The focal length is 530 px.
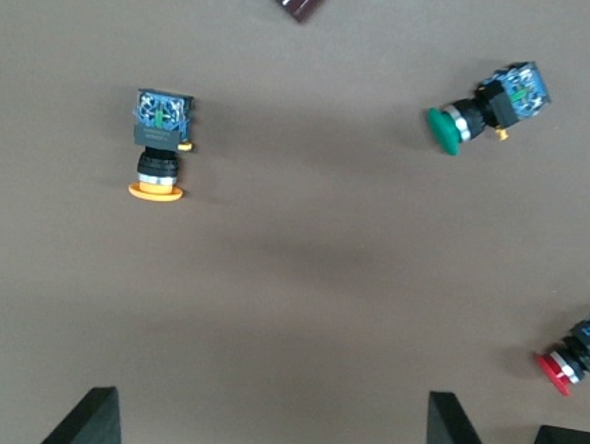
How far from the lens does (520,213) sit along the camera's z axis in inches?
15.97

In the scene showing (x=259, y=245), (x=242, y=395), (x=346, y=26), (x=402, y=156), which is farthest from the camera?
(x=242, y=395)

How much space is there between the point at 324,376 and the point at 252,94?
0.248 m

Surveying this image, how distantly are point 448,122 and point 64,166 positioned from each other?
0.293 meters

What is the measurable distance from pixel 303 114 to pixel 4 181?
9.54 inches

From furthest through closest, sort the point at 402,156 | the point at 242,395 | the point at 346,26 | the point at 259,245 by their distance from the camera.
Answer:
the point at 242,395, the point at 259,245, the point at 402,156, the point at 346,26

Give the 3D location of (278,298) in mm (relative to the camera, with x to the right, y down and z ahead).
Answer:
(-13, 63, 439)

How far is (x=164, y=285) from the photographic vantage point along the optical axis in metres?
0.442

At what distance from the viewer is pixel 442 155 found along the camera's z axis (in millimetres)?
394

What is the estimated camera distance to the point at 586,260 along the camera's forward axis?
415 millimetres

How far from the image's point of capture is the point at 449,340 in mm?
444

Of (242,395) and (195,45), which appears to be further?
(242,395)

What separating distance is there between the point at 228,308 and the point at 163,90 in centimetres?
18.4

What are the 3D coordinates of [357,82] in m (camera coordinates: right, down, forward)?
(0.046, -0.102, 0.381)

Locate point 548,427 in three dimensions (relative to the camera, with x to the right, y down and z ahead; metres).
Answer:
(0.229, 0.185, 0.466)

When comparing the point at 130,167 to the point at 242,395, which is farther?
the point at 242,395

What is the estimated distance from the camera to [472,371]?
17.81 inches

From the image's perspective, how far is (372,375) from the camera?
0.459 m

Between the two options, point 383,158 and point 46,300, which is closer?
point 383,158

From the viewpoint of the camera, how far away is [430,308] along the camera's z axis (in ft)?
1.428

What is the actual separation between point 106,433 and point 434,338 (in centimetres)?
34.7

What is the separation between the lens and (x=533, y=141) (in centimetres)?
38.7

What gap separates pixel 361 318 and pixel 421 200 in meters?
0.112
